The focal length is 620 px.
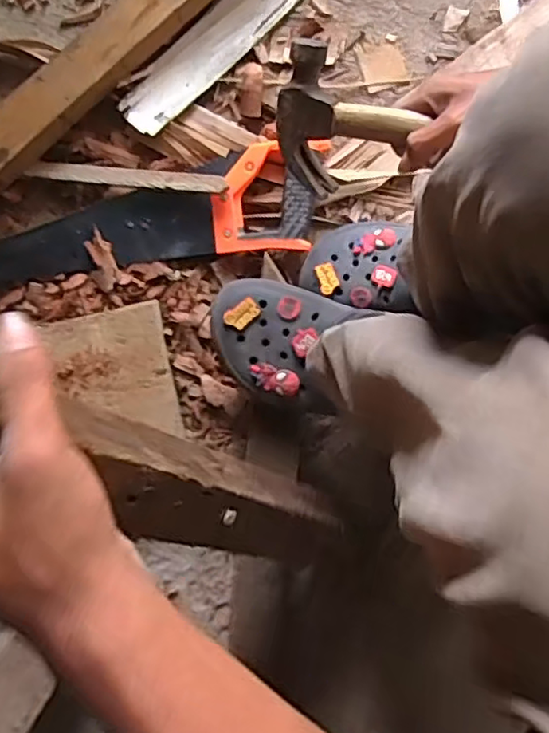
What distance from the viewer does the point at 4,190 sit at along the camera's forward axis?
64.7cm

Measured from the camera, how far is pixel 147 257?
657mm

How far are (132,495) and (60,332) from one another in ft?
1.137

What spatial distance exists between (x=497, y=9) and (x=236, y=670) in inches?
27.19

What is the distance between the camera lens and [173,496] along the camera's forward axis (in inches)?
14.63

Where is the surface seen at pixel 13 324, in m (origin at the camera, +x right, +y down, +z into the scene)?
(-0.114, -0.022, 0.279)

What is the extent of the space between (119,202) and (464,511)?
55.8 cm

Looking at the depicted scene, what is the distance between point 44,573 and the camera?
0.262m

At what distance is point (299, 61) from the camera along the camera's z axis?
1.458ft

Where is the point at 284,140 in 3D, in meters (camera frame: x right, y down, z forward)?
(0.008, -0.188, 0.484)

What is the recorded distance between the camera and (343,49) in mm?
648

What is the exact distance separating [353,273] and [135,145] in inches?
11.13

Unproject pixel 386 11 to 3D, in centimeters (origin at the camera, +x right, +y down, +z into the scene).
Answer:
(13.1, -41.5, 64.2)

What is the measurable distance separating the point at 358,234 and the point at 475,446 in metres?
0.471

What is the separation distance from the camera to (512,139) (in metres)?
0.179

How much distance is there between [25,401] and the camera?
0.863ft

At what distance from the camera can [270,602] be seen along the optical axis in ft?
2.151

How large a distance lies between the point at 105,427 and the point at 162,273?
13.17 inches
